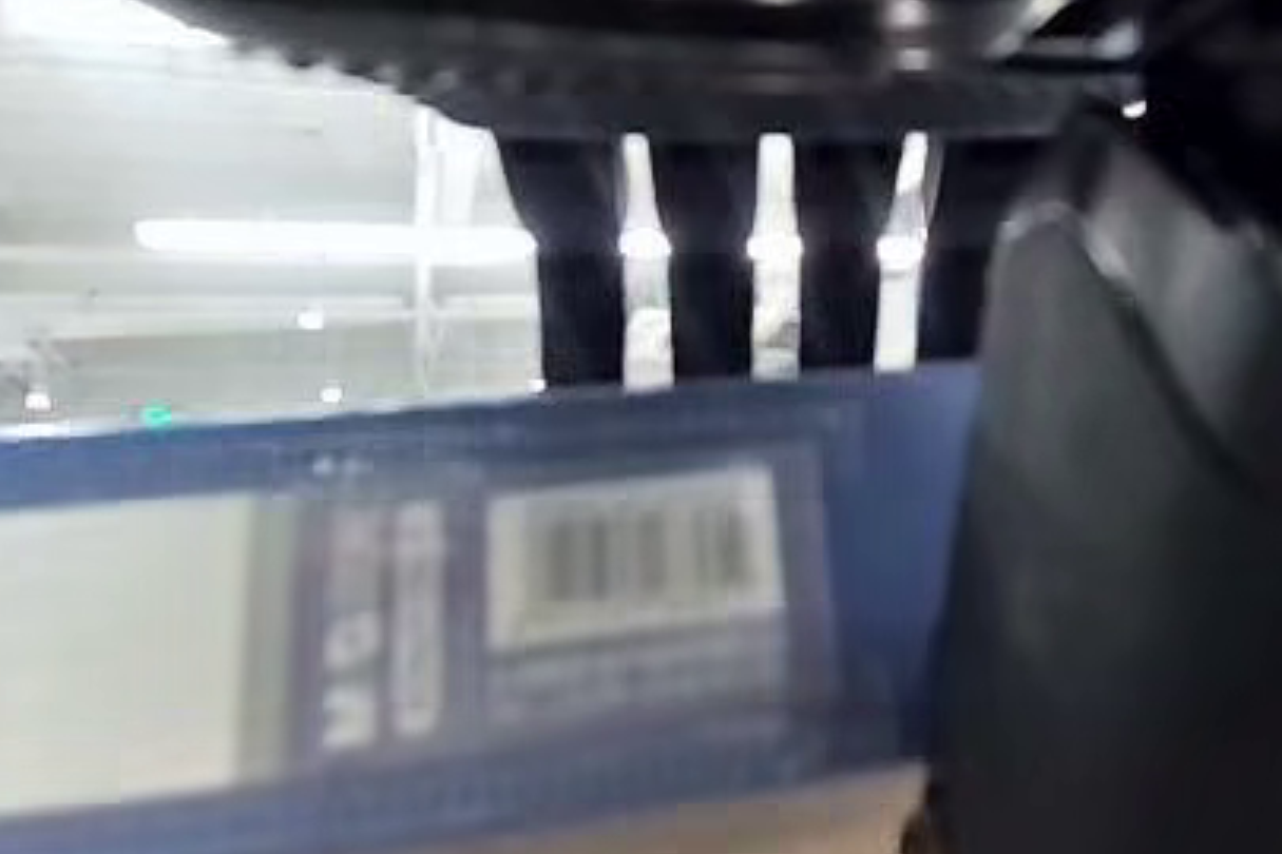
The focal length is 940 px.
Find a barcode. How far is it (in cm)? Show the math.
Pixel: (669, 548)
Endpoints: (493, 575), (772, 536)
Size in the image = √((772 - 493)² + (575 - 536)²) = 282 px
Physical size ≈ 2.3 cm
Depth = focal length · physical size / size in the image = 940 · 2.3 / 282 = 7.7 cm
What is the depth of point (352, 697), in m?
0.071
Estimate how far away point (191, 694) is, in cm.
6.9
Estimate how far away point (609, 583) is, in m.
0.076
